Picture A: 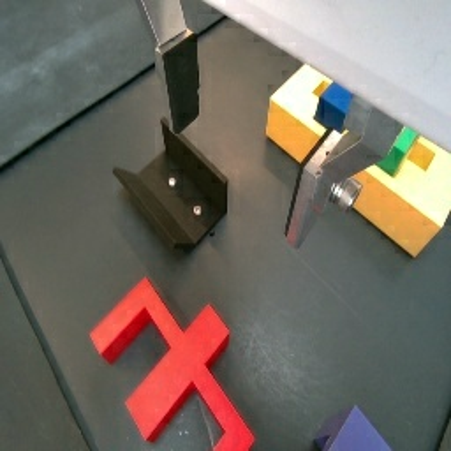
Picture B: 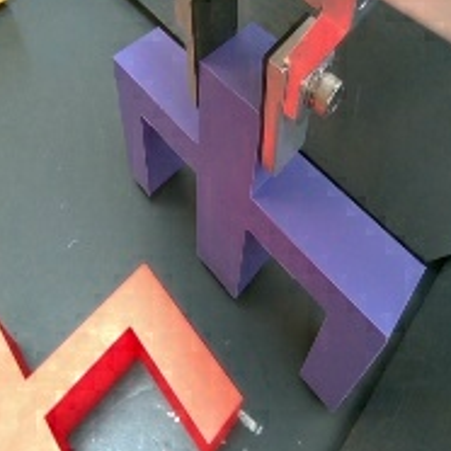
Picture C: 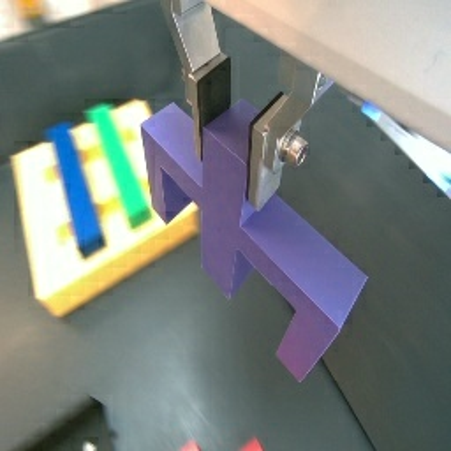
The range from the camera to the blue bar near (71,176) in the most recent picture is 409 millimeters.
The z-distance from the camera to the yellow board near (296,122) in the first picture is 363 millimeters.
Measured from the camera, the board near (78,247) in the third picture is 363 millimeters away.
